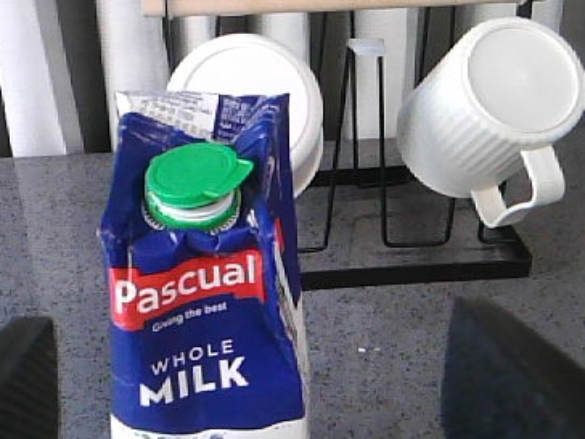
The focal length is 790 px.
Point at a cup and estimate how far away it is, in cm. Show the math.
Position in the image: (505, 95)
Edges: (442, 193), (572, 51)
Size in pixels = √((572 − 442)² + (193 − 51)²) = 193 px
Real size ≈ 11.3 cm
Depth = focal length × real size ÷ size in pixels = 790 × 11.3 ÷ 193 = 46.3 cm
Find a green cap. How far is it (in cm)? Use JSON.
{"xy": [195, 176], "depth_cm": 24.5}
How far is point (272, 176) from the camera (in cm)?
25.5
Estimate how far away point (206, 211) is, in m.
0.242
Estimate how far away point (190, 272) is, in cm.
24.6
